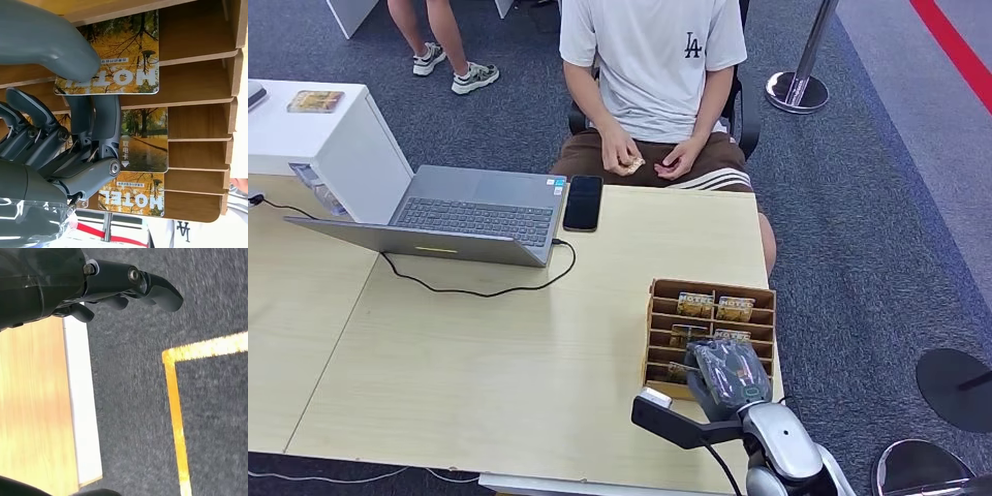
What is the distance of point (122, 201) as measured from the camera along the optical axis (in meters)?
0.197

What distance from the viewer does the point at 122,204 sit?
0.644 ft

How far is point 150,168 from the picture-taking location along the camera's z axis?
15.6 centimetres

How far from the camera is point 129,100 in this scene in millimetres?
148

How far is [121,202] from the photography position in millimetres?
197

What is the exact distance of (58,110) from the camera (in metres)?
0.162

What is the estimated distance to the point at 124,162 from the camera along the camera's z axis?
16.1 centimetres

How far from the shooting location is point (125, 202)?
0.196 meters
